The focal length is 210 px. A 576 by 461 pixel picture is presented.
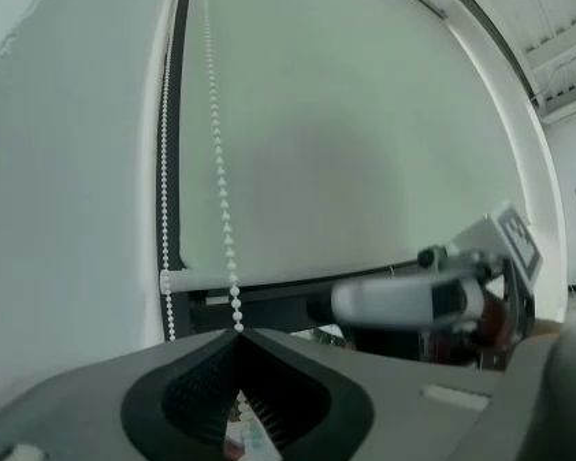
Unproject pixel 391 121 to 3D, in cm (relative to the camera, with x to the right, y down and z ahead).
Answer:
(17.2, -17.0, 30.7)

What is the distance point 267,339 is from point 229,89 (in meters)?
0.271

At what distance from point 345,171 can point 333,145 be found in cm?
3.7

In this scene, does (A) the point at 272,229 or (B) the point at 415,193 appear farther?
(B) the point at 415,193

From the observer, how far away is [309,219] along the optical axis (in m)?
0.236

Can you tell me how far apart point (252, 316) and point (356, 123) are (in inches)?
12.50

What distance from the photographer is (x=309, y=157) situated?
0.809 feet

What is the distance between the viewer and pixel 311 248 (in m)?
0.233

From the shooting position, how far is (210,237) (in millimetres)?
193

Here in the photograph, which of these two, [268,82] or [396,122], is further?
[396,122]

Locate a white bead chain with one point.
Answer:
(216,132)

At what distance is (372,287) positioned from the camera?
11.8 centimetres

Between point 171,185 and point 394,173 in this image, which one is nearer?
point 171,185

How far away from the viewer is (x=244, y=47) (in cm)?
24.0

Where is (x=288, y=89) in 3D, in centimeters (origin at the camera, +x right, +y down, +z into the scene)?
(0.8, -18.8, 25.1)

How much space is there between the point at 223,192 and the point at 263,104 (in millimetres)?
129

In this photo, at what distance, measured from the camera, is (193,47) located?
212mm

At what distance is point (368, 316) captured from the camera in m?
0.113
